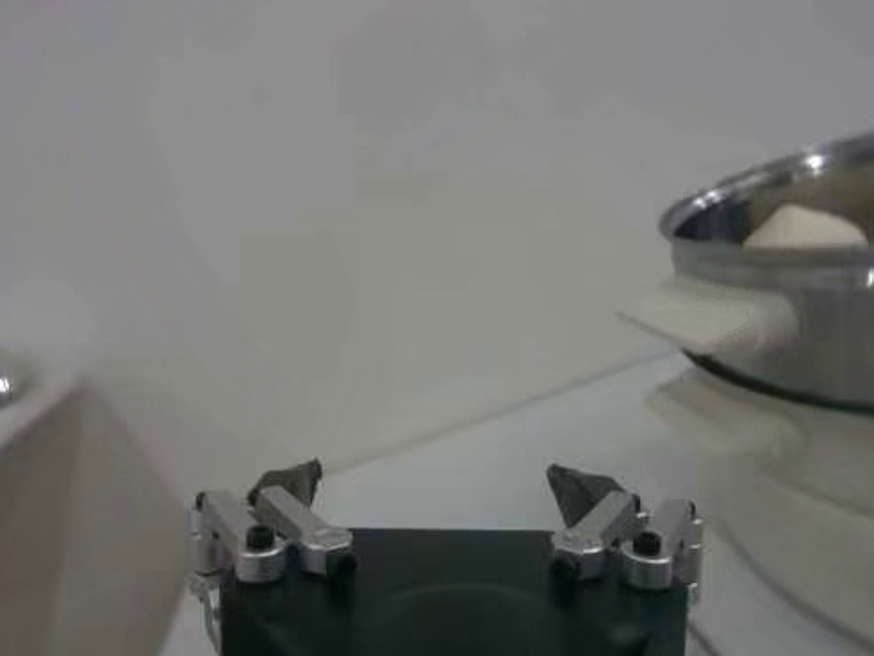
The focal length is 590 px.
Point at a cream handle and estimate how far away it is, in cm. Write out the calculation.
Location: (710, 318)
Endpoints: (633, 304), (795, 334)
Size in pixels = √((795 - 633)² + (334 - 304)²) = 165 px
Physical size ≈ 7.9 cm
Distance = focal length · physical size / size in pixels = 590 · 7.9 / 165 = 28.2 cm
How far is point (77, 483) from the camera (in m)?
0.643
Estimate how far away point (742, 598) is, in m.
0.353
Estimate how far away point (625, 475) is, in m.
0.496
